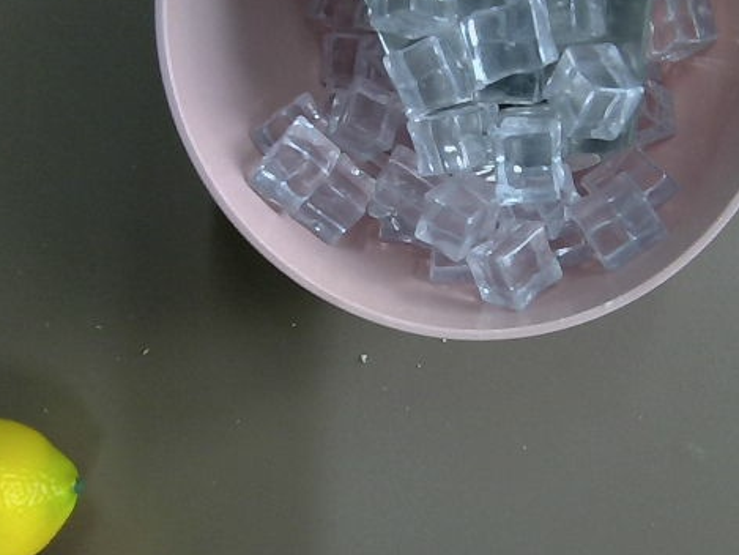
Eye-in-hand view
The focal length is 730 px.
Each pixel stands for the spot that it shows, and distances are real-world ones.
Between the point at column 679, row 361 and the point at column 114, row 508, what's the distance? 27.0 centimeters.
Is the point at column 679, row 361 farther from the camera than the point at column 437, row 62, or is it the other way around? The point at column 679, row 361.
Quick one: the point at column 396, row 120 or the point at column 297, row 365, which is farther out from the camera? The point at column 297, row 365.
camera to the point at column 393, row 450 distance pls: 33.8 centimeters.
